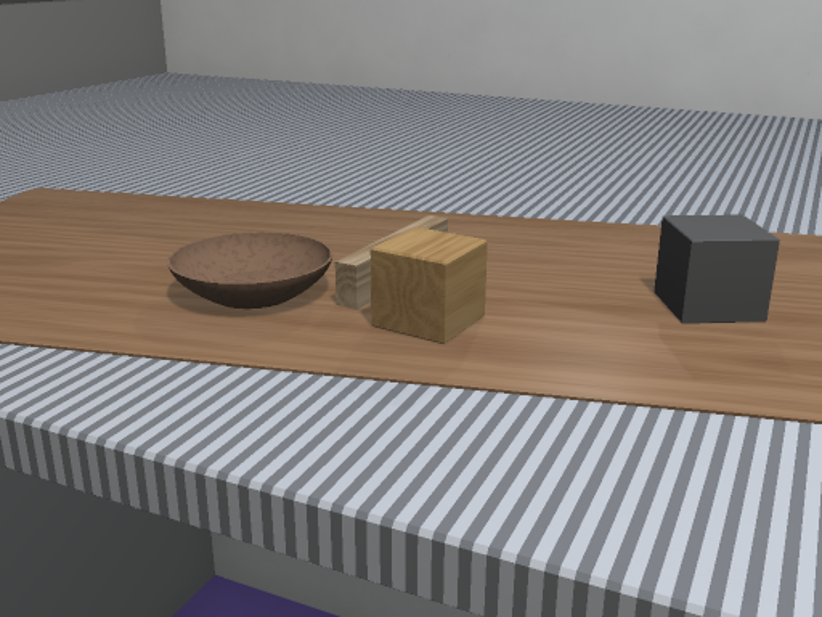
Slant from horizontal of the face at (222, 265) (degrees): 38 deg
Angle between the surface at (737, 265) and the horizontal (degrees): 90 deg
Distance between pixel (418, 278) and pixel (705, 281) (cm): 15 centimetres
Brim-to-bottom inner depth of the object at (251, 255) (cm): 2 centimetres
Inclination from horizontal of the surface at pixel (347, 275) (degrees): 90 deg
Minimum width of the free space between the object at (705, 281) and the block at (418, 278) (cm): 10 centimetres
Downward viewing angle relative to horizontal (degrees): 22 deg
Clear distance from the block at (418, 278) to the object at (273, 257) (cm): 4 centimetres
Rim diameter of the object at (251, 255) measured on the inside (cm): 9 centimetres
